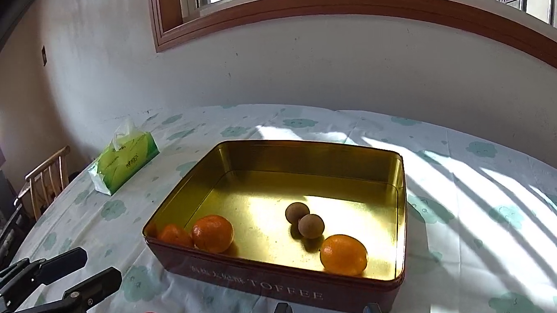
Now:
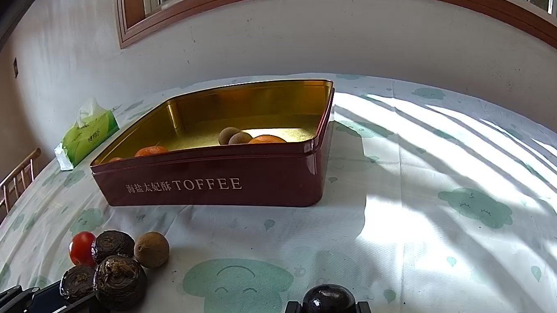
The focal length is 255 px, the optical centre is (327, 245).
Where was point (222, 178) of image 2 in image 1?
[305, 290]
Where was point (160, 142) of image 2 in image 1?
[212, 191]
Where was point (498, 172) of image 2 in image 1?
[540, 266]
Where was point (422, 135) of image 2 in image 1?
[479, 218]
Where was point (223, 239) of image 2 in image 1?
out of view
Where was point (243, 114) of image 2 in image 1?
[302, 171]
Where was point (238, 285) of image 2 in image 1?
out of view
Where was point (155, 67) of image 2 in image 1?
[194, 75]
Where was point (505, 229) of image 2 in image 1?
out of view
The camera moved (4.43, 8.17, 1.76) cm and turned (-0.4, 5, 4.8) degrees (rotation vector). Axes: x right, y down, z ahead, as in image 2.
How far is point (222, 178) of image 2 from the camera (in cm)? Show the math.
In image 1: (305, 290)
Lens distortion: too large to triangulate
Depth ≈ 16.6 cm
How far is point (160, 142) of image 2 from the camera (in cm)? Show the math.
In image 1: (212, 191)
Lens distortion: too large to triangulate
Depth ≈ 27.2 cm
